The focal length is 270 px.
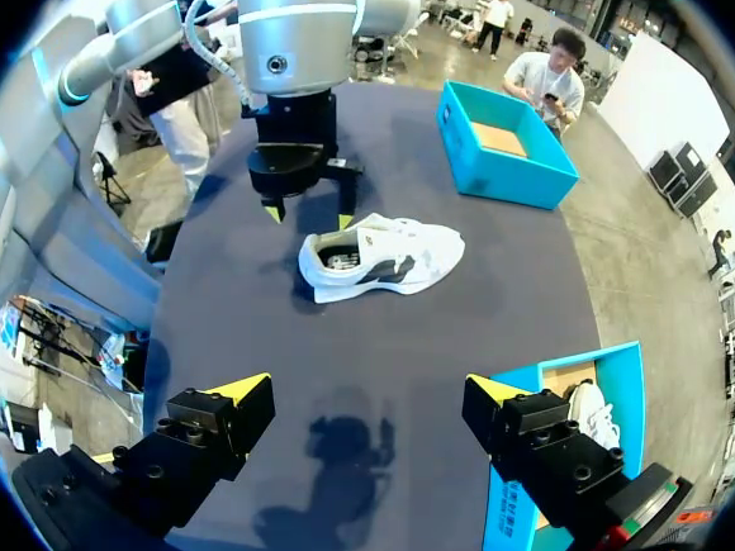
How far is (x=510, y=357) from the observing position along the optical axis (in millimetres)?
422

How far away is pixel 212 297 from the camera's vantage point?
17.28 inches

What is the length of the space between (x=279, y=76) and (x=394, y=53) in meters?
4.159

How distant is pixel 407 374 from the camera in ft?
1.328

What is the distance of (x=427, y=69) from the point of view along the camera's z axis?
2.715 meters

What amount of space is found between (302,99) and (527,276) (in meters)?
0.527

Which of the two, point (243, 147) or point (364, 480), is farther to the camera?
point (243, 147)

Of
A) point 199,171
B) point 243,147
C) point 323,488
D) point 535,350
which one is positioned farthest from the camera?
point 199,171

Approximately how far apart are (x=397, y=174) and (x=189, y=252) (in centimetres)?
50.0

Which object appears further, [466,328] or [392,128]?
[392,128]

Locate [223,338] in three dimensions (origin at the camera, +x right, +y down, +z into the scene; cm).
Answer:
(-25.1, 10.9, 40.8)

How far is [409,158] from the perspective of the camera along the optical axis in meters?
0.624

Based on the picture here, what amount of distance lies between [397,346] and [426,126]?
0.646 m

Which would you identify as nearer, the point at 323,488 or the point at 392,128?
the point at 323,488

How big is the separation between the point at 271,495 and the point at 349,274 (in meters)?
0.388

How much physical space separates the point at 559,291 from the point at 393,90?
85.4 centimetres

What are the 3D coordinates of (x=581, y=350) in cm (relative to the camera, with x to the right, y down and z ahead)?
(46.9, 16.1, 43.0)

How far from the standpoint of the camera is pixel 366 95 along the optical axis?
2.540ft

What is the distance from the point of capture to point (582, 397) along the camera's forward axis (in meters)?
0.329

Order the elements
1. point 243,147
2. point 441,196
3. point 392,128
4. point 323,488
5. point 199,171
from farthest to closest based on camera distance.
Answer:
1. point 199,171
2. point 392,128
3. point 243,147
4. point 441,196
5. point 323,488

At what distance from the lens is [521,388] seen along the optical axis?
30.5 centimetres

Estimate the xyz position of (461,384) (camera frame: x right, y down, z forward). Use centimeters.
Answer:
(15.8, 18.2, 40.0)

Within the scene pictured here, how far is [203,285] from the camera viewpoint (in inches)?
17.59
